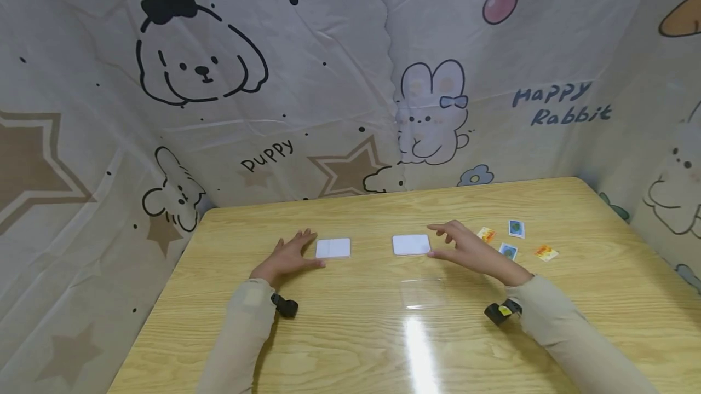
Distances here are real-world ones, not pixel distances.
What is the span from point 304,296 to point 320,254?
4.19 inches

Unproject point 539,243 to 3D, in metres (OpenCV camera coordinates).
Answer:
(0.389, 0.106, 0.557)

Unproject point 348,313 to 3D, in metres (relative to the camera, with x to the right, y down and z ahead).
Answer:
(-0.004, 0.238, 0.499)

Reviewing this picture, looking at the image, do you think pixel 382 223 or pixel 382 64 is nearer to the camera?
pixel 382 64

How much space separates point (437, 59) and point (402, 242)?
0.402 metres

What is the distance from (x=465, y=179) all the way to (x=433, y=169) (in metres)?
0.098

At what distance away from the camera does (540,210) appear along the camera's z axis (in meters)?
0.618

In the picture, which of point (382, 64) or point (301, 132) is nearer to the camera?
point (382, 64)

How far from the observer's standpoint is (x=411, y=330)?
46.4 cm

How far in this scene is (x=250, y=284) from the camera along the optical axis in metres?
0.461

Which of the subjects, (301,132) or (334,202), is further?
(334,202)

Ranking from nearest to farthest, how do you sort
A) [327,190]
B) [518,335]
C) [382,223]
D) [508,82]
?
1. [518,335]
2. [508,82]
3. [382,223]
4. [327,190]

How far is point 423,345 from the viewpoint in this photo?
17.56 inches

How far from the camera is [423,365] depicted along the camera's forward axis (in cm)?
42.4

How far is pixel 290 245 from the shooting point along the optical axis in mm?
572

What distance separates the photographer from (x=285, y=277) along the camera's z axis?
56.8 centimetres

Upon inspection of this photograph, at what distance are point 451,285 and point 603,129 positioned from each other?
50.0cm

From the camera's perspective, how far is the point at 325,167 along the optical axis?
65.6 cm

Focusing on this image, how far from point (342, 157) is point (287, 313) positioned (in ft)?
1.255

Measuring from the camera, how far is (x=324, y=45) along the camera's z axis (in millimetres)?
461

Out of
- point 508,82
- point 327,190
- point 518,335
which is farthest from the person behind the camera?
point 327,190

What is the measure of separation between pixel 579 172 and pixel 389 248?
0.517 metres

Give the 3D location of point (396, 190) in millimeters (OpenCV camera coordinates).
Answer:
(121, -23, 723)
